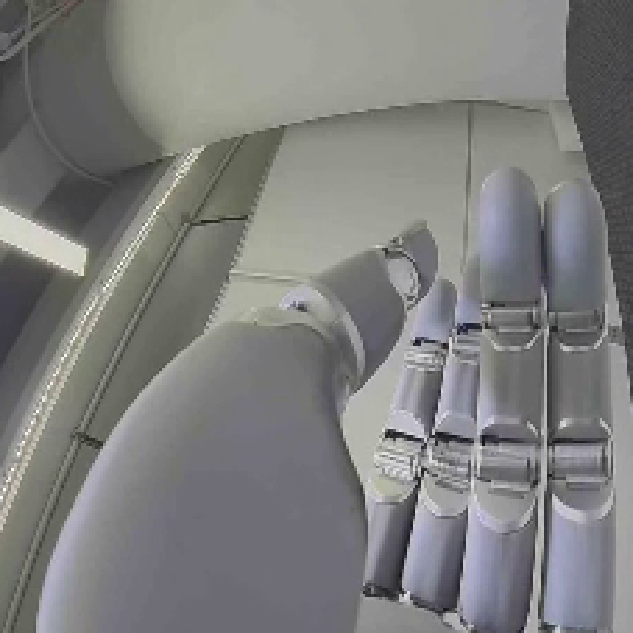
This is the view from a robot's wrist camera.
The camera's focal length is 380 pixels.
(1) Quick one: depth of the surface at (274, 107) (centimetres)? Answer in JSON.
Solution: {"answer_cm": 139.6}
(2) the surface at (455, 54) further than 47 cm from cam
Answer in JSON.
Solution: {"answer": true}
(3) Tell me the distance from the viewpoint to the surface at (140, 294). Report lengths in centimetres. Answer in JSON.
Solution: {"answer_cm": 193.9}
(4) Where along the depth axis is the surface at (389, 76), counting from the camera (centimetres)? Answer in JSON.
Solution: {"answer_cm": 121.1}
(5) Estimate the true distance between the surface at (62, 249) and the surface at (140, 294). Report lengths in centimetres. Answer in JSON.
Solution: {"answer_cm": 56.6}
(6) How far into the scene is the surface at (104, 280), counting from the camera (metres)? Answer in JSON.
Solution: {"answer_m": 1.571}
